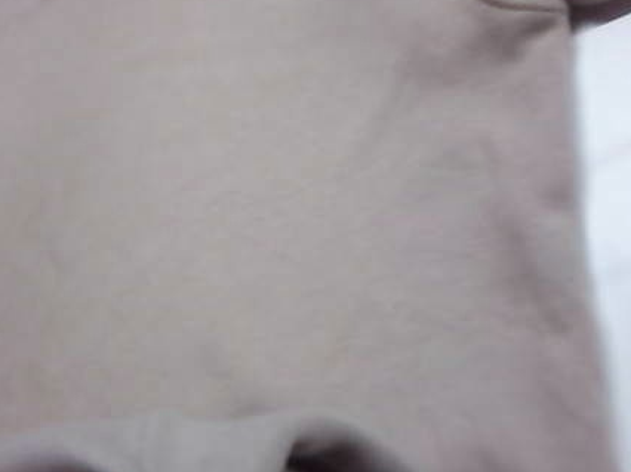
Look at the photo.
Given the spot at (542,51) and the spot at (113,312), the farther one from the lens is the spot at (113,312).
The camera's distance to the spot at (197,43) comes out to 12 inches.
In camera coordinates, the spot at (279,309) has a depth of 9 inches.
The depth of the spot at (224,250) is 10 inches.
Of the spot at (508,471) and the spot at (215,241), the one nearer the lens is the spot at (508,471).
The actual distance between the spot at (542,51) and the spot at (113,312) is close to 8 inches.
